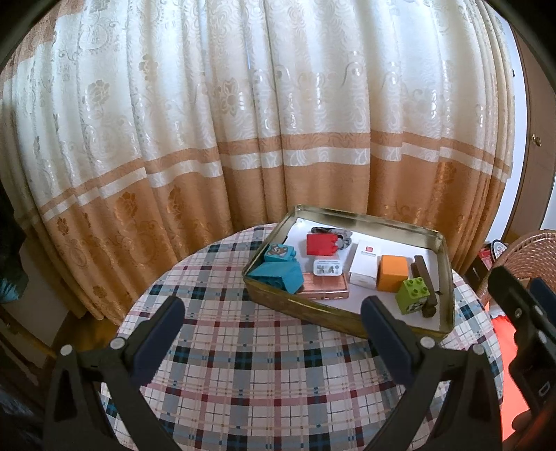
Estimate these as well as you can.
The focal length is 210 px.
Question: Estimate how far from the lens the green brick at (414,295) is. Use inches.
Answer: about 8.4 in

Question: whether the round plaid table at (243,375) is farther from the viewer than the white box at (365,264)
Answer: no

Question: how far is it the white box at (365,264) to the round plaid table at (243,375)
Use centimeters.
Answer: about 22.2 cm

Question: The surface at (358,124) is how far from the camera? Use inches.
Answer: about 13.3 in

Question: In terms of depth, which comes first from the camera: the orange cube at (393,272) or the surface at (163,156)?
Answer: the orange cube at (393,272)

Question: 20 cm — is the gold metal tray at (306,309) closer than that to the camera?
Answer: no

